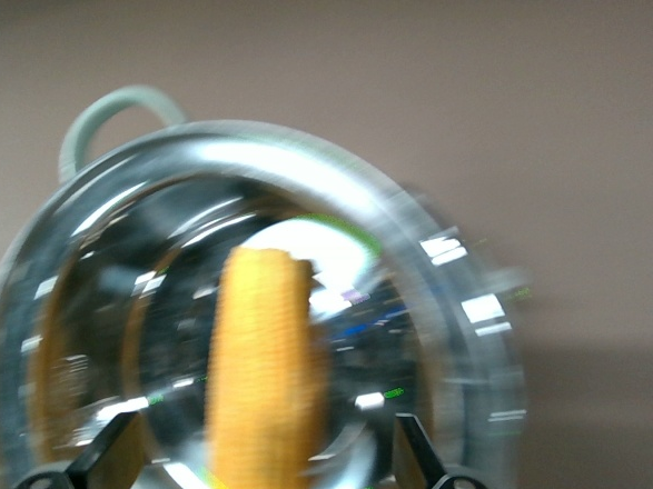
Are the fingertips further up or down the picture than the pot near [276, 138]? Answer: In the picture, the fingertips appear further down.
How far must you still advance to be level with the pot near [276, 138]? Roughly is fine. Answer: 3 cm more.
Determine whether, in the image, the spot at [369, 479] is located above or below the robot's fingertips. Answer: In the image, the spot at [369, 479] is below the robot's fingertips.
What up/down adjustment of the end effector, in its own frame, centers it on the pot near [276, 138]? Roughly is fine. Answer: Move the gripper 11 cm up.
